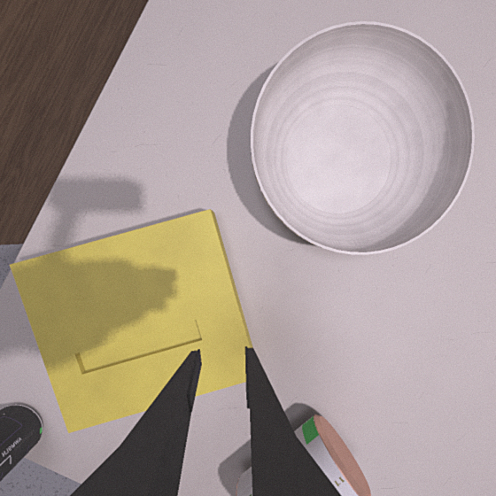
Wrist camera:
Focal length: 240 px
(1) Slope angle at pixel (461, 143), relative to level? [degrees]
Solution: 81°
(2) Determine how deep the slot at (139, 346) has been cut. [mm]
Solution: 6 millimeters
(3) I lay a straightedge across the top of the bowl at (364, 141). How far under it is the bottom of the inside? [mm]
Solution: 51 millimeters
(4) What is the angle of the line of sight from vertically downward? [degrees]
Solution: 4°
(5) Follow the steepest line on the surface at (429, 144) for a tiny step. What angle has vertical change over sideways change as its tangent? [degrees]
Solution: 47°
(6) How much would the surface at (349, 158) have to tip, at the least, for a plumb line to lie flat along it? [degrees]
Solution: 90°
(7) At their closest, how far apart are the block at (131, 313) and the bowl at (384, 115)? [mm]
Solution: 48 millimeters
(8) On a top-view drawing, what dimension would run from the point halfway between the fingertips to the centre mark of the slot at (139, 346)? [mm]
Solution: 106 millimeters
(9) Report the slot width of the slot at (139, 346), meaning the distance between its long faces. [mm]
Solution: 21 millimeters
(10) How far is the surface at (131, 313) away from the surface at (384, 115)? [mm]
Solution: 318 millimeters
